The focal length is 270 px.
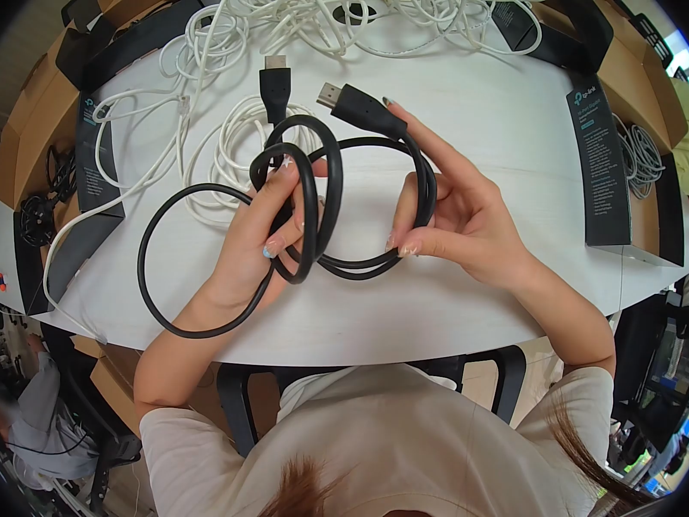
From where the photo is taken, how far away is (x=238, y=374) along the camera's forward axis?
1.316 feet

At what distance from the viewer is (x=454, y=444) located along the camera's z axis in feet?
0.565

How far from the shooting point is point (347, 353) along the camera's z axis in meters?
0.247

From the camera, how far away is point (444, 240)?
0.150 meters

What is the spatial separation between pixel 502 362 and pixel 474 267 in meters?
0.374

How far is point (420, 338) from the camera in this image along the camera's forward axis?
0.245 m

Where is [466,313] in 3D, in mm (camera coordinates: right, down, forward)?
(123, 55, 242)

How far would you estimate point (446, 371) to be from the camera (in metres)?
0.428

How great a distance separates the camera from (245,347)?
24.9cm

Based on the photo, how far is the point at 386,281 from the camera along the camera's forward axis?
0.239 metres

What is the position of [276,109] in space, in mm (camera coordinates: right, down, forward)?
(-43, -95, 146)

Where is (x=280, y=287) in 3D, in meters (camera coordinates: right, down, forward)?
(-0.049, 0.022, 0.197)

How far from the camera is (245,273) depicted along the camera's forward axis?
165mm
